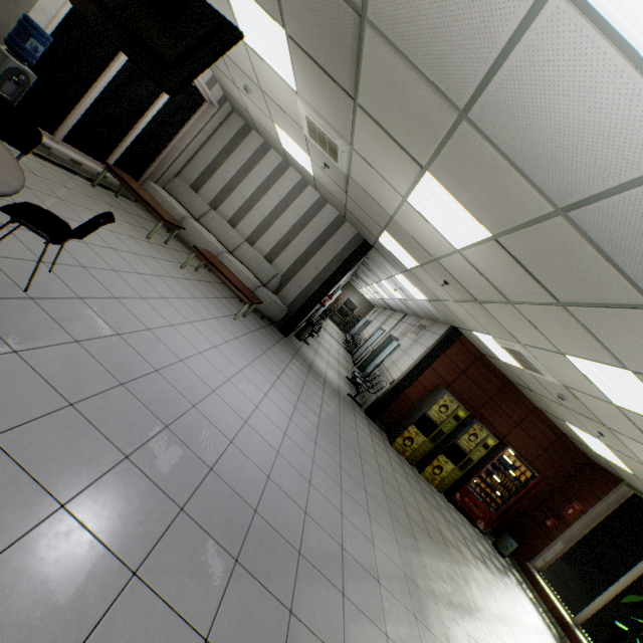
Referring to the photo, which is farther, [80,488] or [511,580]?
[511,580]

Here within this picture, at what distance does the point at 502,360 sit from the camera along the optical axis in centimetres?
725

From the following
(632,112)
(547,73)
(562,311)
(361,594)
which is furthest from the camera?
(562,311)

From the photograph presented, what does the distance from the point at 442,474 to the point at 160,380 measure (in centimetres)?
734

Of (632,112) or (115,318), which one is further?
(115,318)

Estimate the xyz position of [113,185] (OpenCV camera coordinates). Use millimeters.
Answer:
(-4582, -2992, 7066)

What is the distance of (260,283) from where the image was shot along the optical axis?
8.09m

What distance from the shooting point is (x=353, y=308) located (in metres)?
26.6

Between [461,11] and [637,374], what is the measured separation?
3.68 m

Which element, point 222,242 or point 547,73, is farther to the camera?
point 222,242

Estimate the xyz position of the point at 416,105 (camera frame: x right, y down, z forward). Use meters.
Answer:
(0.78, -1.77, 2.64)

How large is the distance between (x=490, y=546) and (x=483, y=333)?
17.4 feet

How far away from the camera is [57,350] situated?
7.82 ft

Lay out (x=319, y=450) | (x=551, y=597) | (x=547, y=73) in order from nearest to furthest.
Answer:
(x=547, y=73)
(x=319, y=450)
(x=551, y=597)

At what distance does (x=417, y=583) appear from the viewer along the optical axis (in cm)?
371

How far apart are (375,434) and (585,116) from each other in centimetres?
709

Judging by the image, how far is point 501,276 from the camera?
3.93 metres

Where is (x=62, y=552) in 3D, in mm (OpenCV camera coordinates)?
(-1193, 1063, 1482)

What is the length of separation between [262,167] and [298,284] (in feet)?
10.3

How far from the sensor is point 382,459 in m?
6.50

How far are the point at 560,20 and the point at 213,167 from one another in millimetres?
8361

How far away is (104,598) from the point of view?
57.7 inches

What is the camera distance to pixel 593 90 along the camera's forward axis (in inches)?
61.3
